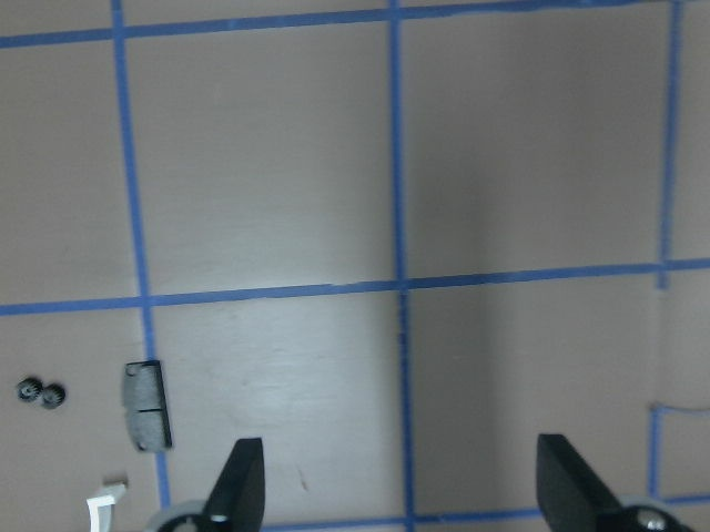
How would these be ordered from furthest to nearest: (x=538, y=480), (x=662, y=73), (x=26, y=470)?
(x=26, y=470)
(x=662, y=73)
(x=538, y=480)

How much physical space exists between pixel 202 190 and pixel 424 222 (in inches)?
8.15

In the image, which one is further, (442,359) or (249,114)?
(442,359)

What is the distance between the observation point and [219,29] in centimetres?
45.3

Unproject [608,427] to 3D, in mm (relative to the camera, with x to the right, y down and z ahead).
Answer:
(246, 157, 505)

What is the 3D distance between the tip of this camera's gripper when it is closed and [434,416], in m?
0.359

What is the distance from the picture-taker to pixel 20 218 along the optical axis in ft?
1.553

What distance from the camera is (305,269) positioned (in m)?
0.483

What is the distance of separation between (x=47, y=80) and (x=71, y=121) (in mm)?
40

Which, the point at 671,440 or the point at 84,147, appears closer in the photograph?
the point at 84,147

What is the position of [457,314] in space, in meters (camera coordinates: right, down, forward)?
(0.095, 0.044, 0.490)

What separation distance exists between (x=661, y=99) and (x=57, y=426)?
64.6 cm

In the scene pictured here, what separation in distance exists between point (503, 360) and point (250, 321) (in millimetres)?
245

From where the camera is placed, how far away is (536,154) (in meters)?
0.471

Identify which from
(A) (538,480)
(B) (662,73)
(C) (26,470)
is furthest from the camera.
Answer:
(C) (26,470)

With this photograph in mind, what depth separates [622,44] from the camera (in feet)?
1.504

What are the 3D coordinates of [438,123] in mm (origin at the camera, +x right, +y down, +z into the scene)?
(73, -131, 466)

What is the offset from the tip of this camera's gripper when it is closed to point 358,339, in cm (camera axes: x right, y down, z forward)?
(-1.2, 1.1, 33.2)

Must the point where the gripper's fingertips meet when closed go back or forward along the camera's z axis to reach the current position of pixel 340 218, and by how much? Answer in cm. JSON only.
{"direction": "forward", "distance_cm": 31.8}

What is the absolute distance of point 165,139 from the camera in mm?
467

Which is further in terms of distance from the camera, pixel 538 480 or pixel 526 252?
pixel 526 252

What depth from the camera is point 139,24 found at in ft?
1.486

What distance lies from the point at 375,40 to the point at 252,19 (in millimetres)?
110

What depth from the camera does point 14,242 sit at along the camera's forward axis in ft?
1.561

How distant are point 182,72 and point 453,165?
25.7 cm

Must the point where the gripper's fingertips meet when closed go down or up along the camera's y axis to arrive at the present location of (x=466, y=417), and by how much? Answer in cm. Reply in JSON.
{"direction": "down", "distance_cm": 8.9}

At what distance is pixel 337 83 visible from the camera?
461mm
